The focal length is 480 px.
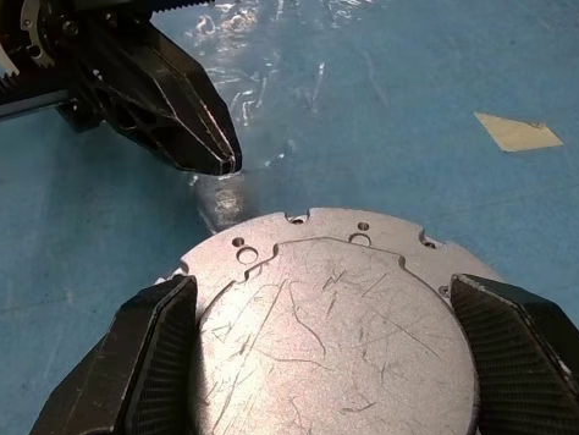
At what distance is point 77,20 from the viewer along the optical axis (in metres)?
0.156

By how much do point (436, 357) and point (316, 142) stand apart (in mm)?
140

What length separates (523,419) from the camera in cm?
7.2

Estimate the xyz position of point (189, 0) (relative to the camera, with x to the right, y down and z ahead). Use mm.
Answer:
(-39, -84, 191)

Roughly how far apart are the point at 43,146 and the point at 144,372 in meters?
0.195

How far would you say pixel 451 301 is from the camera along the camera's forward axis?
100mm

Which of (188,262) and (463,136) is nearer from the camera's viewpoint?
(188,262)

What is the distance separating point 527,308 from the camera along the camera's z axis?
0.078 meters

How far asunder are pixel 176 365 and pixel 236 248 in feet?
0.118

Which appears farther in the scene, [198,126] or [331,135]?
[331,135]

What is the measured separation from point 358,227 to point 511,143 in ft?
0.381

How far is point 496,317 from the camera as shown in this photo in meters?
0.083

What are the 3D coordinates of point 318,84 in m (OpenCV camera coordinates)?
(0.014, -0.065, 0.244)

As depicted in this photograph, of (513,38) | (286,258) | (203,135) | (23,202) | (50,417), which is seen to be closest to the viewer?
(50,417)

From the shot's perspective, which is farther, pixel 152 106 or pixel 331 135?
pixel 331 135

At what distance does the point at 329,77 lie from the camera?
0.813ft

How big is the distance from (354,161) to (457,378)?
0.129 m

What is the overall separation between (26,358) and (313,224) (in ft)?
0.344

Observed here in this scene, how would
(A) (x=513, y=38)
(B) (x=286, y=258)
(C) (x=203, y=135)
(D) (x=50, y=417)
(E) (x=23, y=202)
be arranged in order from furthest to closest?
(A) (x=513, y=38), (E) (x=23, y=202), (C) (x=203, y=135), (B) (x=286, y=258), (D) (x=50, y=417)

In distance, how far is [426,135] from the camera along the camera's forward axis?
209 millimetres

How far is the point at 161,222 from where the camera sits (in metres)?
0.185

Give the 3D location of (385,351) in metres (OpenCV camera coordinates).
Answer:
(0.017, 0.024, 0.085)

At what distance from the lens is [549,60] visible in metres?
0.242
